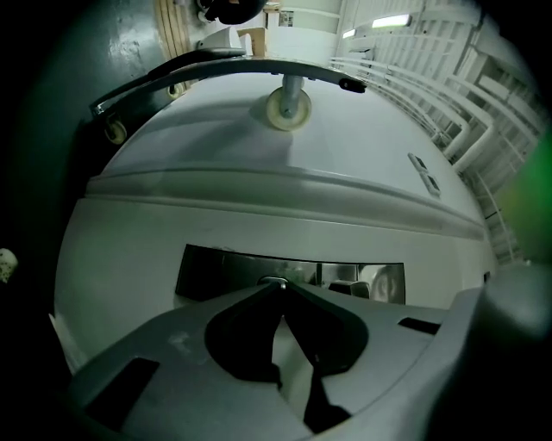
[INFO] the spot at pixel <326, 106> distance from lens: 48.2 centimeters
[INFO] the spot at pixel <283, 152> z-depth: 29.5 centimeters
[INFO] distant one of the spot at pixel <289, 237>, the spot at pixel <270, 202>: The spot at pixel <270, 202>
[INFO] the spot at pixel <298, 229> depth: 17.7 centimeters
